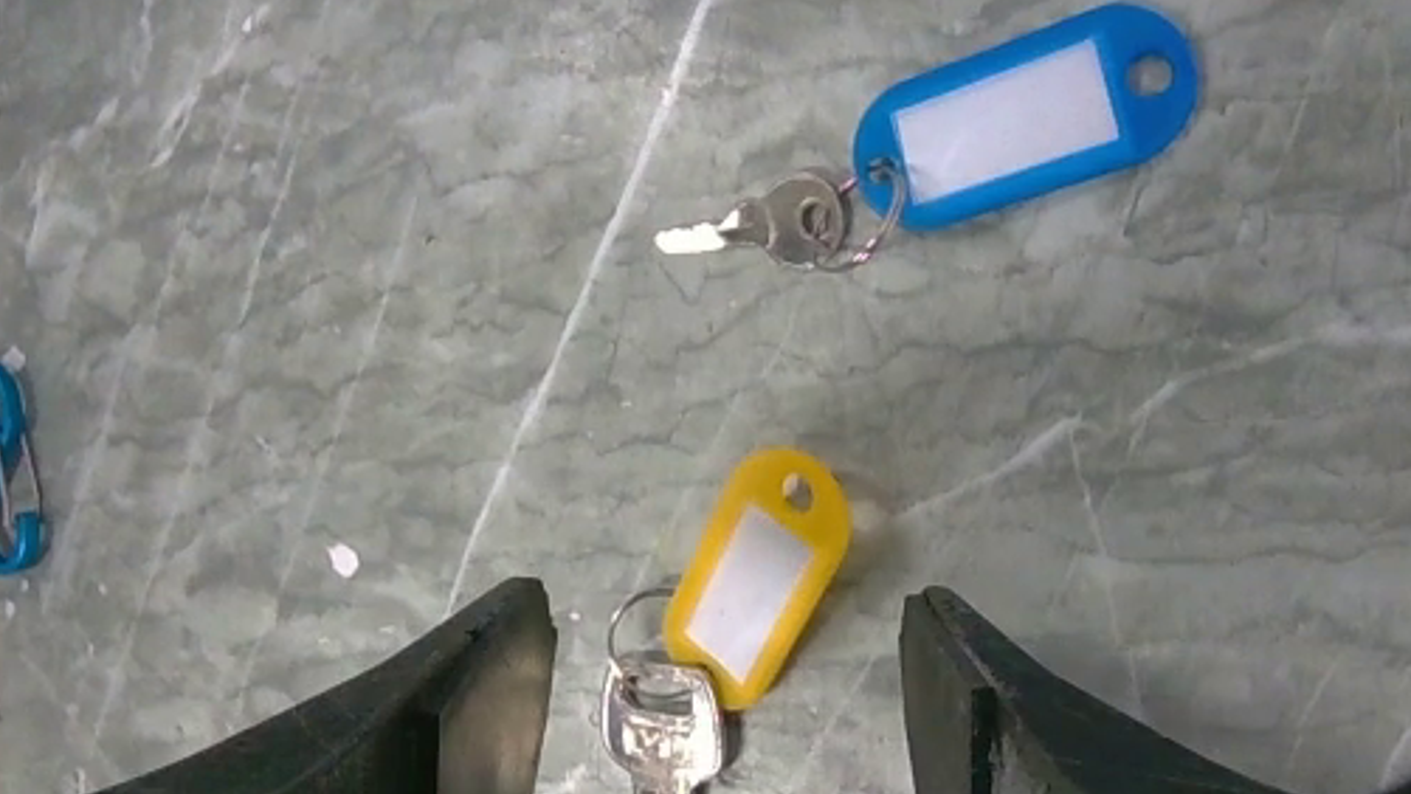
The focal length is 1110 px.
If the blue plastic tag near (1068, 105) were stacked directly on top of the yellow key tag near (761, 570), which way would the blue plastic tag near (1068, 105) have to shift sideways in the image: right or left? Left
Which way would a fan aimed from the yellow key tag near (761, 570) at the blue plastic tag near (1068, 105) push the air, right or left as seen by the camera? Right
